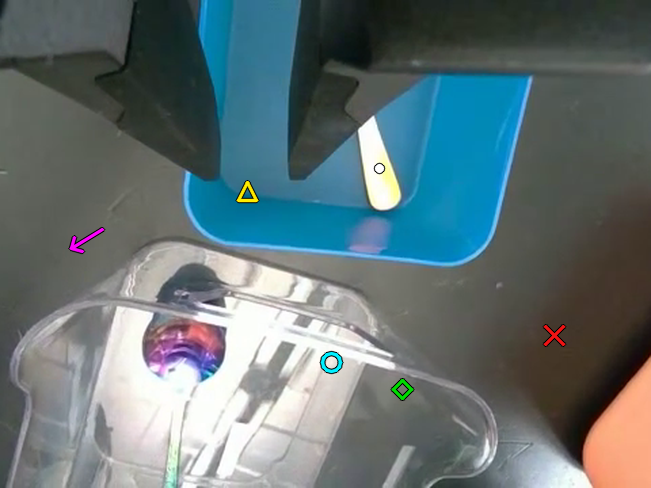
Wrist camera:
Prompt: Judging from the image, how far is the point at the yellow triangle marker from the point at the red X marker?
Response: Straight line: 222 mm.

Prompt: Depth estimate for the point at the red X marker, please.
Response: That's 300 mm.

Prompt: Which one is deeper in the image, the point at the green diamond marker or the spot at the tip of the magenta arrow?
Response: That's the point at the green diamond marker.

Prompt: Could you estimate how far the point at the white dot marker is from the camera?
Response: The point at the white dot marker sits about 239 mm away.

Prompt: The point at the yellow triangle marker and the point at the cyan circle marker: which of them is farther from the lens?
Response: the point at the cyan circle marker

